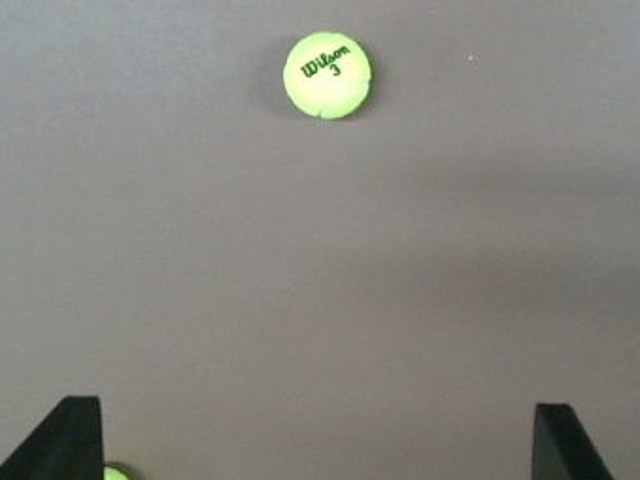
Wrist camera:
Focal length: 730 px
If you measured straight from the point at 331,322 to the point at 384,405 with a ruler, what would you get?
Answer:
I'd say 0.091 metres.
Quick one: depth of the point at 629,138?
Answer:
The point at 629,138 sits about 0.618 metres away.
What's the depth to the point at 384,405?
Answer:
The point at 384,405 sits about 0.675 metres away.
